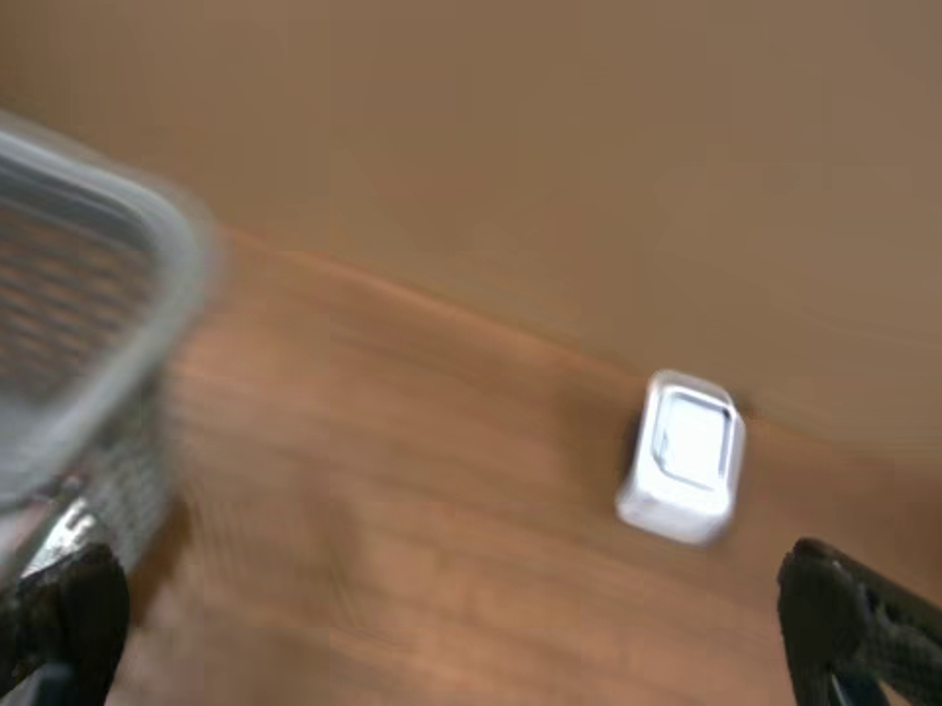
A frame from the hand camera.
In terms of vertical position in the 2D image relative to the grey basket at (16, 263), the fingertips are further down.
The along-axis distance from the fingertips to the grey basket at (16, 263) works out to 31 cm.
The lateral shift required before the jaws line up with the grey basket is 27 cm to the left.
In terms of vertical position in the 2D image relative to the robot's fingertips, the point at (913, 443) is further up.
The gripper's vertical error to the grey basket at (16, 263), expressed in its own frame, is 5 cm down.
